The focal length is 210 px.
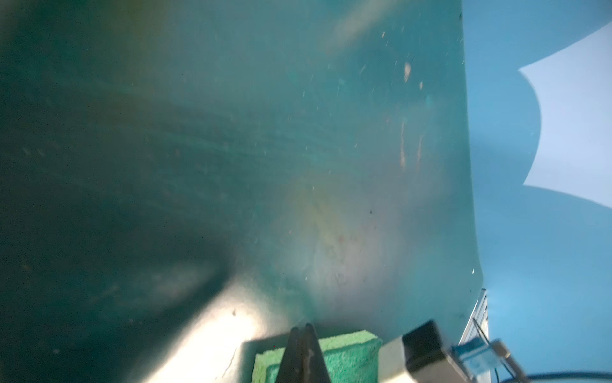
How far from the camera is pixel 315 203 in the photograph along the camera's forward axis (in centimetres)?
15.7

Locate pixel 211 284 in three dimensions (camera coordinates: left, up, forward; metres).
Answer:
(0.046, -0.034, 0.109)

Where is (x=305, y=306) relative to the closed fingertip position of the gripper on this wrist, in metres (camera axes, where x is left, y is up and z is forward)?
(-0.003, -0.011, 0.057)

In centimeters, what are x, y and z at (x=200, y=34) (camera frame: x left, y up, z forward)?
(5.0, 8.2, 10.6)

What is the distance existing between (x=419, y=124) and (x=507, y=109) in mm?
327

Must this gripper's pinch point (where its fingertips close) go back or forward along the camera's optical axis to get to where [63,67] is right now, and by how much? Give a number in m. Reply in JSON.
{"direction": "back", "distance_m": 0.018}

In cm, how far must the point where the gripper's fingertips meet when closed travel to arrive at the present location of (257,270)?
4.5

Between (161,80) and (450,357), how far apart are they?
19.1cm

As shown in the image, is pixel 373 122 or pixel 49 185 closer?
pixel 49 185

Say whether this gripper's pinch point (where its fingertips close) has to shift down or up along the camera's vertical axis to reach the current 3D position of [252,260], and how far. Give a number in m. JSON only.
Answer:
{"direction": "up", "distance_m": 0.025}

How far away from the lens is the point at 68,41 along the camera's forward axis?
0.077m

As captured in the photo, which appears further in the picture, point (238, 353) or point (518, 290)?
point (518, 290)

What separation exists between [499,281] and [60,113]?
744mm

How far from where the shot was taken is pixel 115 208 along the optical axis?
85 mm

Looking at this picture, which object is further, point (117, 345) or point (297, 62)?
point (297, 62)

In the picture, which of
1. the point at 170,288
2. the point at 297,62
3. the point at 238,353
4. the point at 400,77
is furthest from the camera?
the point at 400,77

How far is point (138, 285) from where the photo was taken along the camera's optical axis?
9.0cm

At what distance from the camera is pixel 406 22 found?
25.6 cm

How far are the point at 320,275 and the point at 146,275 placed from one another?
10.8 cm

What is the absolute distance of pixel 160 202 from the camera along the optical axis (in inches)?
3.74

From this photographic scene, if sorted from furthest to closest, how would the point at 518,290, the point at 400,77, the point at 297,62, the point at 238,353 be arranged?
the point at 518,290 > the point at 400,77 > the point at 297,62 > the point at 238,353

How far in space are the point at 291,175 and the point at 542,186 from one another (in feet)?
1.925

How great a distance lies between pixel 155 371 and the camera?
0.094 meters

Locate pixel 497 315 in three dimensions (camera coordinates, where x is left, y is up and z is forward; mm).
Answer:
(-500, -243, 543)

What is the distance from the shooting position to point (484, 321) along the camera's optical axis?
21.23 inches

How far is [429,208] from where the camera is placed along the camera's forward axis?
30.3cm

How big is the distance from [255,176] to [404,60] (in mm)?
246
